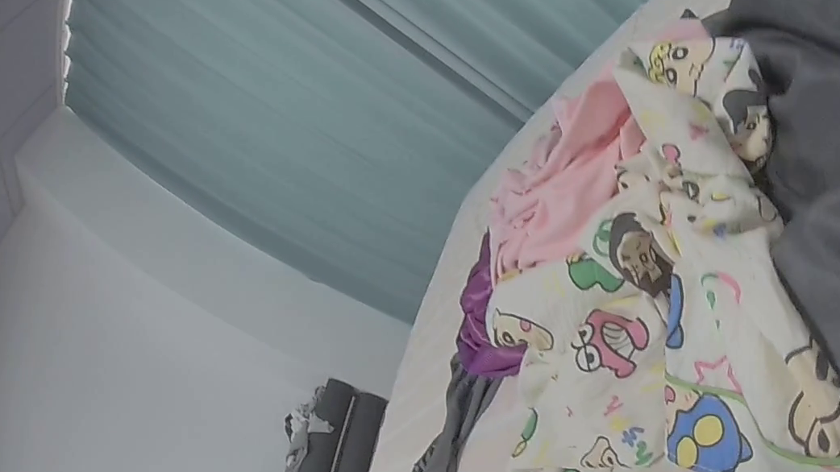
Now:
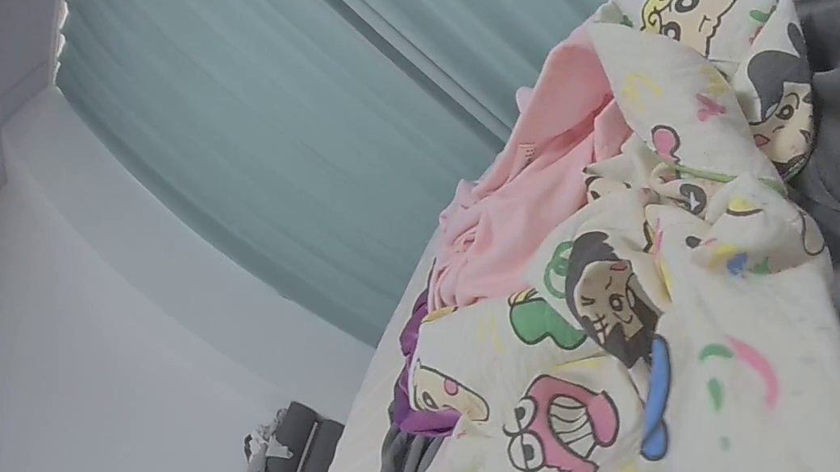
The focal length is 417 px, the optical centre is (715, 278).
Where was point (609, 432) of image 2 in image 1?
[643, 341]
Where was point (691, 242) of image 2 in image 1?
[690, 218]
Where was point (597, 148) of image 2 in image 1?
[623, 150]
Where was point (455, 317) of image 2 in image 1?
[524, 276]
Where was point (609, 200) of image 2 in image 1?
[635, 189]
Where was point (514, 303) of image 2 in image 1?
[571, 262]
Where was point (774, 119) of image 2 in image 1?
[743, 131]
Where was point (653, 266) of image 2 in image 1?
[667, 233]
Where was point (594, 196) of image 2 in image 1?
[624, 186]
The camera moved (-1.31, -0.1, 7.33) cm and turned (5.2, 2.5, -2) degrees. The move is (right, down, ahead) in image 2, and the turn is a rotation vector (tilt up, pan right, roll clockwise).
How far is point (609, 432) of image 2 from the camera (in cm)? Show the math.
Same point in image 1: (643, 341)
Lens distortion: too large to triangulate
Depth by eye ≈ 13.0 cm
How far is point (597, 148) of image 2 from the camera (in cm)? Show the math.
Same point in image 1: (623, 150)
Lens distortion: small
Corrected for the turn = (623, 150) rotated by (-5.2, -2.5, 2) degrees = (610, 186)
Disparity in y = 186 - 148 = 38 px
Pixels from centre = 186 - 278 = -92 px
Depth = (focal length · move down - pixels from centre · move ahead) / disparity = (417 · (-0.1) - (-92) · 7.33) / 38 = (-41.7 - (-674.36)) / 38 = 632.66 / 38 = 16.6 cm
